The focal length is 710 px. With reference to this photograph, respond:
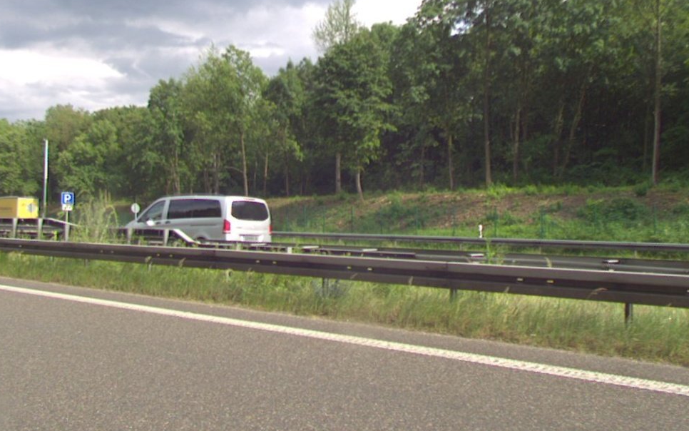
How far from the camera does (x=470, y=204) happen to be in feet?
140

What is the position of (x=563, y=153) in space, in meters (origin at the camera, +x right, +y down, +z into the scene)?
(16.78, -4.65, 56.10)

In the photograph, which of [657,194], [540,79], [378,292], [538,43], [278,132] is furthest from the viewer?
[278,132]

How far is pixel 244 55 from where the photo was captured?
2488 inches

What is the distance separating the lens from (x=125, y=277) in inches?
469

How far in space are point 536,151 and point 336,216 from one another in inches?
1446

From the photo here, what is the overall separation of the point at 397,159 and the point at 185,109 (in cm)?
2191

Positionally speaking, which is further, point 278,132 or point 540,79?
point 278,132

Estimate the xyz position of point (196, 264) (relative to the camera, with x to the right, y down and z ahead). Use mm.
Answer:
(-2323, 741, 10990)

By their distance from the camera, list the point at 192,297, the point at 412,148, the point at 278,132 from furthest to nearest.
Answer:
the point at 278,132 → the point at 412,148 → the point at 192,297

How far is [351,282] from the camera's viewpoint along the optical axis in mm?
9337

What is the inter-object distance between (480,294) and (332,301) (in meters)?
1.85

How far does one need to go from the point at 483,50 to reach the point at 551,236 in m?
22.7

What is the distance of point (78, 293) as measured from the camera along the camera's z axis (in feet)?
38.5

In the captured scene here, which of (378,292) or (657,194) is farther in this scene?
(657,194)

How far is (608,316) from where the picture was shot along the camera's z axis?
7.48 meters

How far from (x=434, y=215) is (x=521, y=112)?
39.2 ft

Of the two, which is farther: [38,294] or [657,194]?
[657,194]

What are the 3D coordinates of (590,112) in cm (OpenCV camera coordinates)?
(2022, -832, 6034)

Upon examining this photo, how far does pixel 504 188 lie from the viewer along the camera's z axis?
44805 millimetres

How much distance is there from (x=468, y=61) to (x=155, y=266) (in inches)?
1617

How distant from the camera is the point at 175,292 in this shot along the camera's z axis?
10.8 meters

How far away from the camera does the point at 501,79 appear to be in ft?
204
